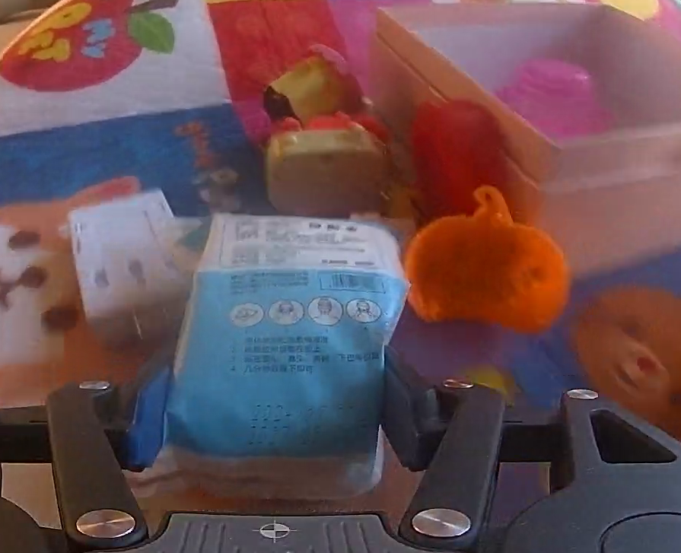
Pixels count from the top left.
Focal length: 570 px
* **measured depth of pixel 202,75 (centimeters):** 36.2
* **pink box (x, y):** 652,160
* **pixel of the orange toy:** 488,267
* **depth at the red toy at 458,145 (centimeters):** 21.9
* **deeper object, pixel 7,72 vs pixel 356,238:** pixel 7,72
